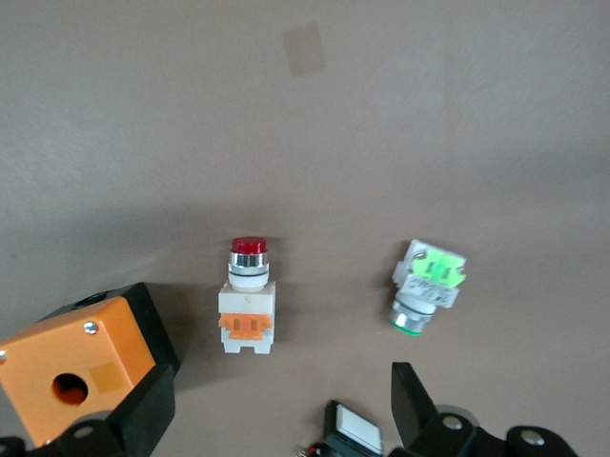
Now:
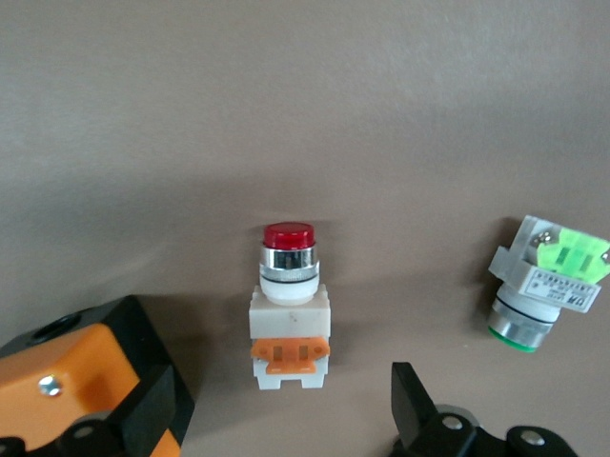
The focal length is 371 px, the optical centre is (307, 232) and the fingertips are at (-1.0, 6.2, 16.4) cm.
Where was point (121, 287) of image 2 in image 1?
[135, 276]
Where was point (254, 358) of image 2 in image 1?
[221, 327]
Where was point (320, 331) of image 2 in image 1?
[266, 310]
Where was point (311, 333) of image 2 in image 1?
[260, 311]
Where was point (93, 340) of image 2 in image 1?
[117, 305]
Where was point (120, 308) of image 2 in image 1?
[133, 289]
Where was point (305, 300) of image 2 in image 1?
[257, 289]
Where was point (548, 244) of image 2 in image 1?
[420, 259]
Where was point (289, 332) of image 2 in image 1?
[244, 310]
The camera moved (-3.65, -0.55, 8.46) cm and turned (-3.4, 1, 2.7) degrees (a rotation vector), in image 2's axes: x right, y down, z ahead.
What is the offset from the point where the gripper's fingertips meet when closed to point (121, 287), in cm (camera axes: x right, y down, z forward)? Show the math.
Same point in image 1: (135, 276)
Lens distortion: small
Without the rotation = (135, 276) rotated by (3.4, -1, -2.7) degrees = (130, 262)
Parallax in y = 262 - 287 = -25 px
Pixels from centre = 262 - 232 = 30 px
Depth = (focal length * move down - pixels from centre * move ahead) / parallax = (371 * (-0.55) - 30 * 8.46) / (-25) = (-204.05 - 253.8) / (-25) = -457.85 / (-25) = 18.3 cm
Right of the camera = (x - centre x) * depth / focal length = (121 - 307) * 18.3 / 371 = -9.2 cm
Down from the camera = (y - centre y) * depth / focal length = (287 - 232) * 18.3 / 371 = 2.7 cm
Offset = (right, down, depth) - fingertips = (-9.2, 2.7, 18.3) - (-1.0, 6.2, 16.4) = (-8.2, -3.5, 1.9) cm
Between the fingers? no
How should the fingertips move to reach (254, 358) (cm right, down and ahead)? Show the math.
Same point in image 1: (221, 327)
Lens distortion: small
Without the rotation = (221, 327) rotated by (3.4, -1, -2.7) degrees = (219, 308)
Parallax in y = 308 - 358 = -50 px
Pixels from centre = 308 - 232 = 76 px
Depth = (focal length * move down - pixels from centre * move ahead) / parallax = (371 * (-0.55) - 76 * 8.46) / (-50) = (-204.05 - 642.96) / (-50) = -847.01 / (-50) = 16.9 cm
Right of the camera = (x - centre x) * depth / focal length = (254 - 307) * 16.9 / 371 = -2.4 cm
Down from the camera = (y - centre y) * depth / focal length = (358 - 232) * 16.9 / 371 = 5.7 cm
Offset = (right, down, depth) - fingertips = (-2.4, 5.7, 16.9) - (-1.0, 6.2, 16.4) = (-1.4, -0.5, 0.5) cm
Between the fingers? maybe
